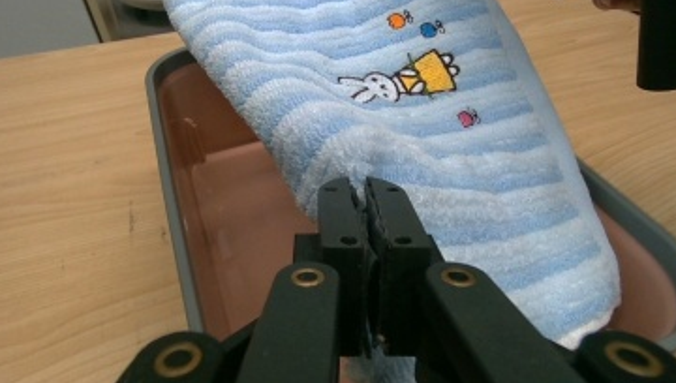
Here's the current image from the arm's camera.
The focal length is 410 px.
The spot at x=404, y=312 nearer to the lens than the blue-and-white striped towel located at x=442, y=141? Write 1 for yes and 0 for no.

1

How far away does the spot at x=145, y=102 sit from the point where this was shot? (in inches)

roughly 14.5 inches

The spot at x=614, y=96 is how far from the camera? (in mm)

roughly 415 millimeters

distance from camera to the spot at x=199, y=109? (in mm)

roughly 292 millimeters

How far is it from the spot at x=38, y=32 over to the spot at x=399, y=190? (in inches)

roughly 56.6 inches

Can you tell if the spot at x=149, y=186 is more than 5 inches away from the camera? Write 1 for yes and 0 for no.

1

